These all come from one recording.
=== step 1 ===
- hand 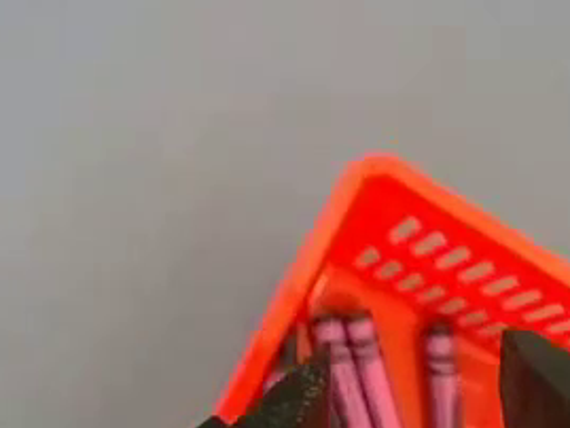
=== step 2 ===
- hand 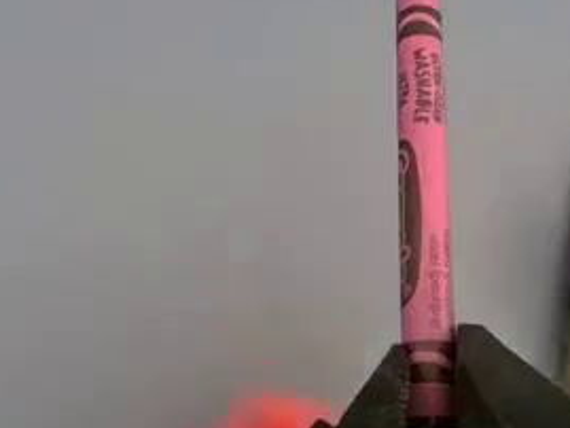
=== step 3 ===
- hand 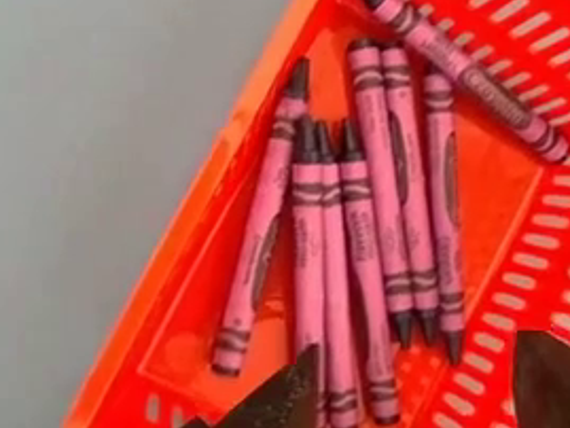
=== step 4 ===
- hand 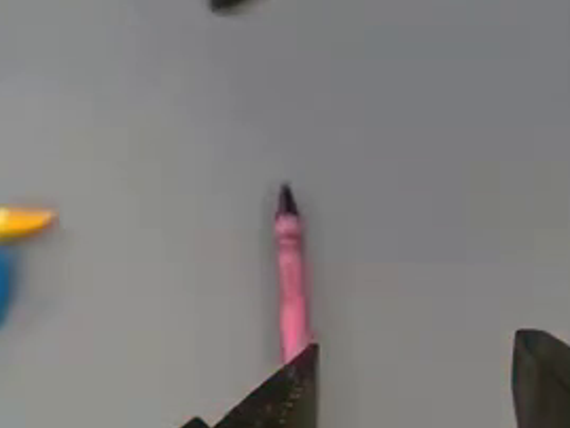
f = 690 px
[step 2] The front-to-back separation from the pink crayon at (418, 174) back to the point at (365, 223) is 6 in.
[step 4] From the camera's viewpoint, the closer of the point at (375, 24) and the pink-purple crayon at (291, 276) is the pink-purple crayon at (291, 276).
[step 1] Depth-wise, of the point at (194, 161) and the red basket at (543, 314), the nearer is the red basket at (543, 314).
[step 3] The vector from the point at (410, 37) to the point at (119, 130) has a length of 3 in.
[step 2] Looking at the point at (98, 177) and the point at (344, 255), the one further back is the point at (344, 255).
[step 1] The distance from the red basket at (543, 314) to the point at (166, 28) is 5 in.
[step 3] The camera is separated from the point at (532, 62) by 7 in.
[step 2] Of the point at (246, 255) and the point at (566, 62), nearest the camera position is the point at (246, 255).
